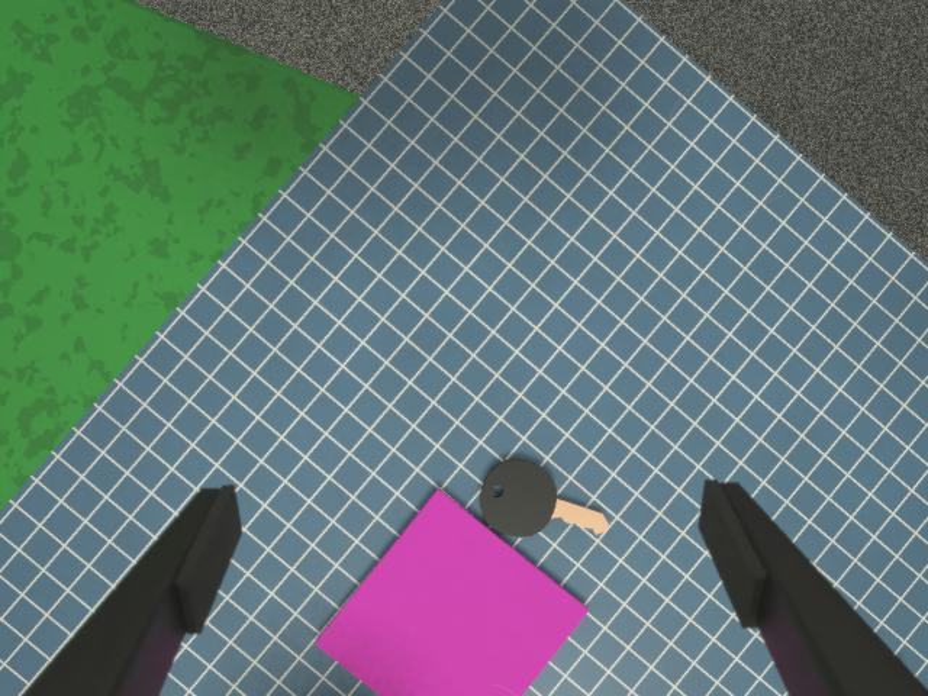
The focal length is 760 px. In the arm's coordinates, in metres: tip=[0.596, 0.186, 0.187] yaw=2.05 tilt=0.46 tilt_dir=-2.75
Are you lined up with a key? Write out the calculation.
Key: pixel (529, 500)
Spot straight below the gripper: (453, 441)
Gap right in the picture ≈ 0.025 m
Gap up in the picture ≈ -0.020 m
Picture right, in the arm's axes = (cos(yaw), sin(yaw)) = (cos(2.05), sin(2.05)) = (-0.461, 0.887)
Picture up, in the arm's axes = (-sin(yaw), cos(yaw)) = (-0.887, -0.461)
Move = gap right × picture right + gap up × picture up = 0.025 × (-0.461, 0.887) + (-0.020) × (-0.887, -0.461) = (0.006, 0.031) m
Target = tip + move = (0.596, 0.186) + (0.006, 0.031) = (0.602, 0.217) m
Distance to move = √(0.006² + 0.031²) = 0.032 m
Lined up (within 0.02 m)? 0.032 ≥ 0.02, so no
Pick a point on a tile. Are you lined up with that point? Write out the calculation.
Tile: pixel (451, 612)
Spot straight below the gripper: (453, 441)
Gap right in the picture ≈ -0.002 m
Gap up in the picture ≈ -0.055 m
Picture right, in the arm's axes = (cos(yaw), sin(yaw)) = (cos(2.05), sin(2.05)) = (-0.461, 0.887)
Picture up, in the arm's axes = (-sin(yaw), cos(yaw)) = (-0.887, -0.461)
Move = gap right × picture right + gap up × picture up = -0.002 × (-0.461, 0.887) + (-0.055) × (-0.887, -0.461) = (0.050, 0.024) m
Target = tip + move = (0.596, 0.186) + (0.050, 0.024) = (0.646, 0.210) m
Distance to move = √(0.050² + 0.024²) = 0.055 m
Lined up (within 0.02 m)? 0.055 ≥ 0.02, so no
